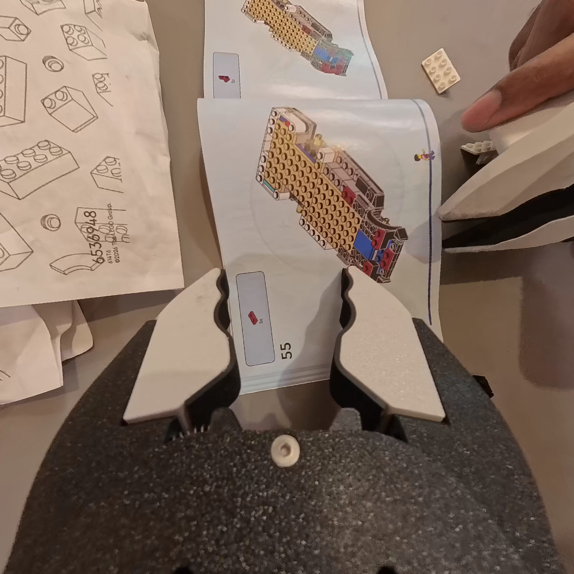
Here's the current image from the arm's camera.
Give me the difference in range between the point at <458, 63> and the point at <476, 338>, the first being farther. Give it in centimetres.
4.6 cm.
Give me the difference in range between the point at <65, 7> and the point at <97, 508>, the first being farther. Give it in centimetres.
7.2 cm.
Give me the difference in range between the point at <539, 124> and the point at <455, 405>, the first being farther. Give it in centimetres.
3.6 cm.
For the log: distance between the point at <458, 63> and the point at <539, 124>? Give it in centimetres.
17.3 cm.
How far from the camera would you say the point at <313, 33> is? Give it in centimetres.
18.3 cm.
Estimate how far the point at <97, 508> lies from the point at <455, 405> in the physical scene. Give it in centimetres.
7.9 cm.
